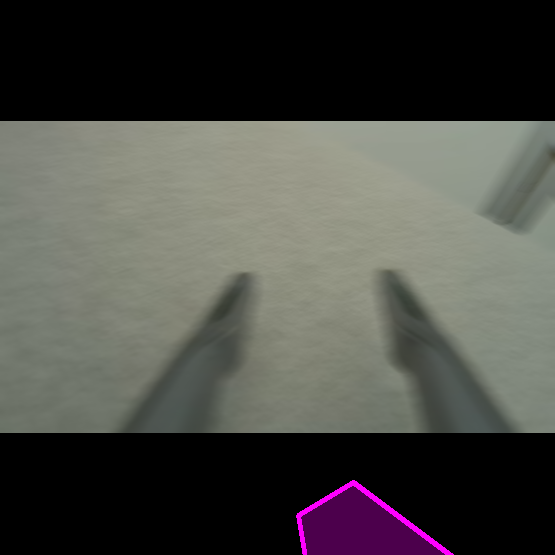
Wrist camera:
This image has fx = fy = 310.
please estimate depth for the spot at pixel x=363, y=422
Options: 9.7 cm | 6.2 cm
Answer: 9.7 cm
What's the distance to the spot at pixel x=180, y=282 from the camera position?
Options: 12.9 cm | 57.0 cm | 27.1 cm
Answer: 12.9 cm
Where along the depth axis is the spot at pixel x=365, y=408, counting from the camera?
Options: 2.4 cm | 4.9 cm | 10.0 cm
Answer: 10.0 cm
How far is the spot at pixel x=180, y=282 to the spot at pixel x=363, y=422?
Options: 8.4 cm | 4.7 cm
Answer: 8.4 cm
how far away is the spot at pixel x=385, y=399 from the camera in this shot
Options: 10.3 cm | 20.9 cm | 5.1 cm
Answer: 10.3 cm
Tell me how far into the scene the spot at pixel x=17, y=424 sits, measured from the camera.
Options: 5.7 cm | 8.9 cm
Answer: 8.9 cm
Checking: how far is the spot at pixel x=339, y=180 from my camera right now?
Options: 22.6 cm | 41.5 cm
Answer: 22.6 cm
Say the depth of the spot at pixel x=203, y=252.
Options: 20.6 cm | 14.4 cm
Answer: 14.4 cm
